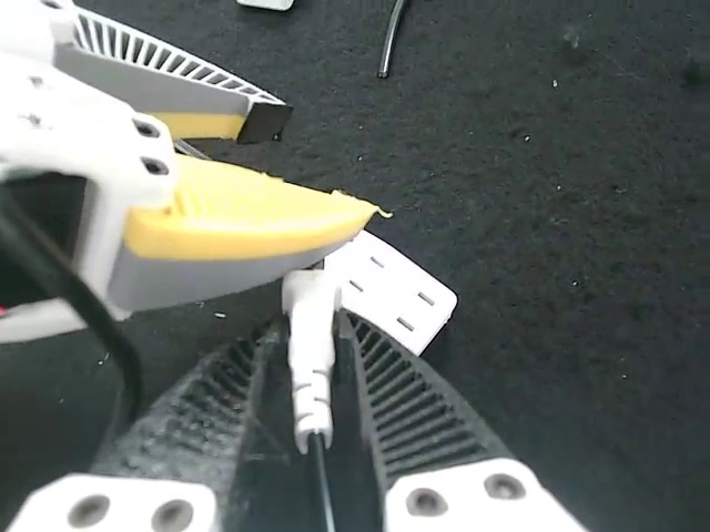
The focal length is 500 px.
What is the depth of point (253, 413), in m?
0.092
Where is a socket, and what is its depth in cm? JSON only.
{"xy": [394, 290], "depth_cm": 17.3}
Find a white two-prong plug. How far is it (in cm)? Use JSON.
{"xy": [308, 355], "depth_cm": 11.7}
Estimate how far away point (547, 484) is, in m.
0.162
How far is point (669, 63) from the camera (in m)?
0.249
